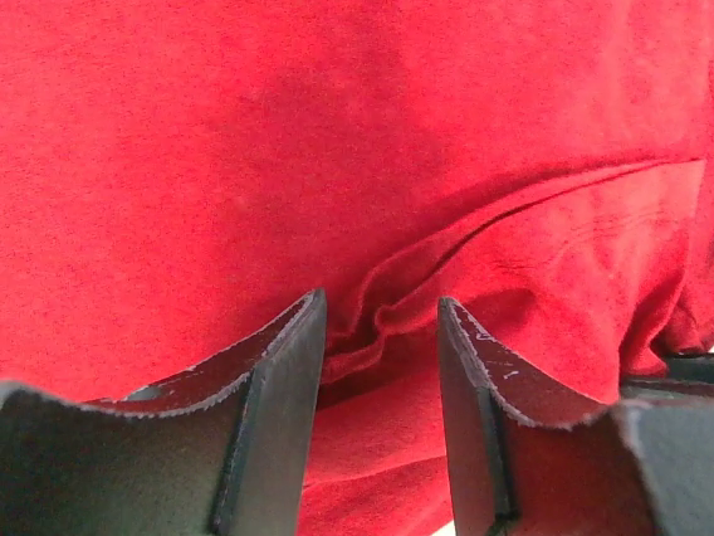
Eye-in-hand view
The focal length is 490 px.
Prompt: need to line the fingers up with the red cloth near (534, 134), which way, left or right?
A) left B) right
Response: B) right

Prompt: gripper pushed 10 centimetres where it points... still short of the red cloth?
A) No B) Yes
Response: A) No

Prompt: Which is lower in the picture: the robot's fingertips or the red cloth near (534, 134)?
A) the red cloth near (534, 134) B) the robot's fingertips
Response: B) the robot's fingertips

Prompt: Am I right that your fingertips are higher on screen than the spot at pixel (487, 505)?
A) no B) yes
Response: B) yes

